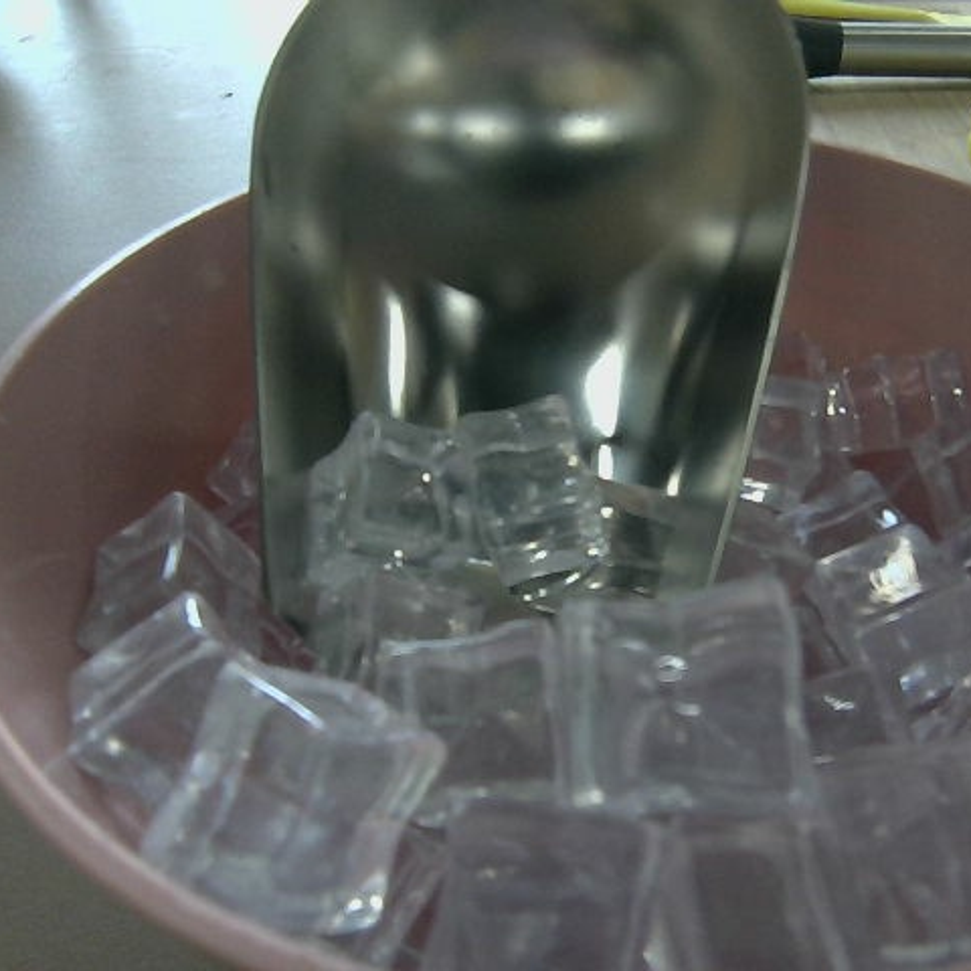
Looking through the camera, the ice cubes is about 12.5 centimetres away.
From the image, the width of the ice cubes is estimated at 3.3 centimetres.
